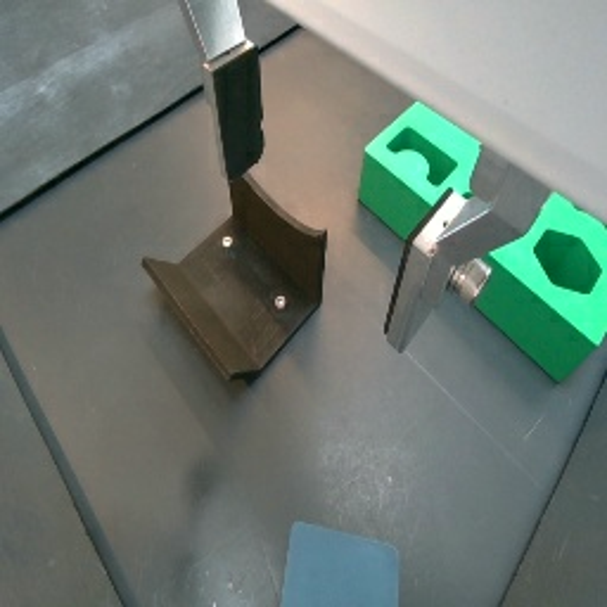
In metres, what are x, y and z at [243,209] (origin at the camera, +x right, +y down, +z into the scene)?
(-0.052, -0.069, 0.362)

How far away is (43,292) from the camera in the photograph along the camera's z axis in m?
0.351

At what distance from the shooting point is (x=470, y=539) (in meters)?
0.260

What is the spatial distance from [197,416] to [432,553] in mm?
191

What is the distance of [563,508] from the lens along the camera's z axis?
10.05 inches

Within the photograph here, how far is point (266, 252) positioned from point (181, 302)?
0.095 metres

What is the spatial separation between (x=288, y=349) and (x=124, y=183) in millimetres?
245

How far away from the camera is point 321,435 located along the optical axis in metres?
0.293

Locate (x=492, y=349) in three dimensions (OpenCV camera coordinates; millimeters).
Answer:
(173, 31, 325)

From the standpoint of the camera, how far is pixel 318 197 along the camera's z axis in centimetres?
40.5

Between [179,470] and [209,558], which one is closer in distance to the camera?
[209,558]

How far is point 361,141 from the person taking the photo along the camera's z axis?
44.7 cm

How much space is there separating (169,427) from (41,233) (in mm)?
227

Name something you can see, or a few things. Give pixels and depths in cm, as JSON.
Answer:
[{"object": "board", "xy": [416, 171], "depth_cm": 35.0}]

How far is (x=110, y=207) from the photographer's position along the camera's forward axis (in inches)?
15.67

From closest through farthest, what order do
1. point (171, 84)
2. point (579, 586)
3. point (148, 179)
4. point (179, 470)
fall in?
1. point (579, 586)
2. point (179, 470)
3. point (148, 179)
4. point (171, 84)

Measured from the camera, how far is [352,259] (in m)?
0.369

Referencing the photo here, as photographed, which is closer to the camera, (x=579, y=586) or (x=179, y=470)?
(x=579, y=586)
